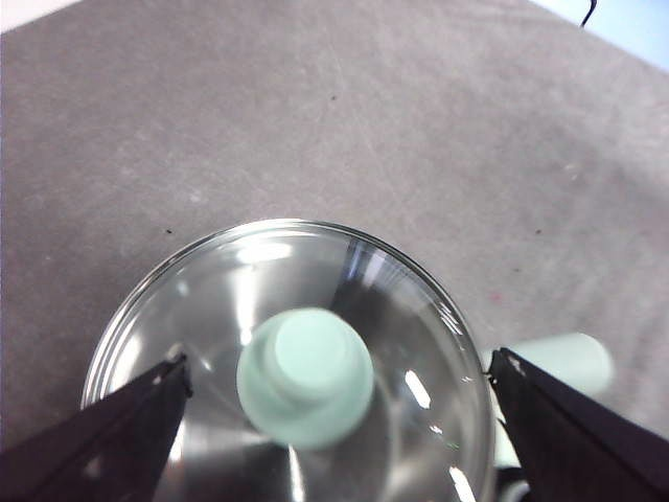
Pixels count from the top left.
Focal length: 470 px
Query: Tell me the distance from the camera to the lid.
Result: 15.4 cm or so.
Query: How far do I shift left or right to line up with the lid?
Result: Roughly 1.9 cm left.
